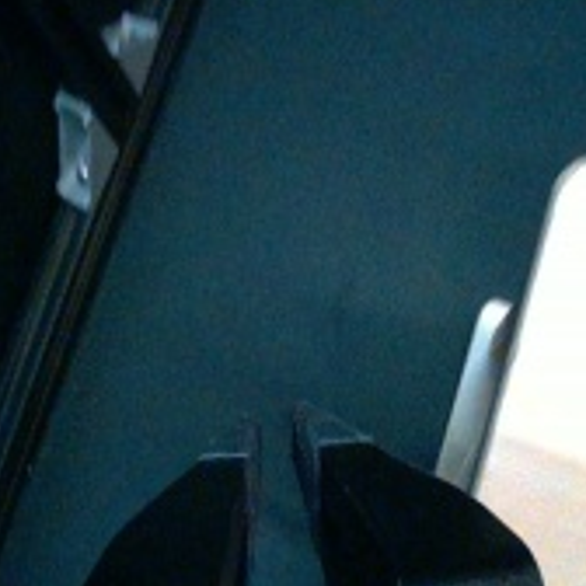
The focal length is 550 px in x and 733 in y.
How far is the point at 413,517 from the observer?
0.277 feet

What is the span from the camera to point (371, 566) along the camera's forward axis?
0.083 metres

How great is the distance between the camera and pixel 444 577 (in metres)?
0.072

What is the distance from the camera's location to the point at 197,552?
7.8 centimetres

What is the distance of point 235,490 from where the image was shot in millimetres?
99

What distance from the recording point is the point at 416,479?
0.318 ft

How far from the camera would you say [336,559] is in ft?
0.364

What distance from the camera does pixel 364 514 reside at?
0.087 m

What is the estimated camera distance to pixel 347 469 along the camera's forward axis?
0.103m
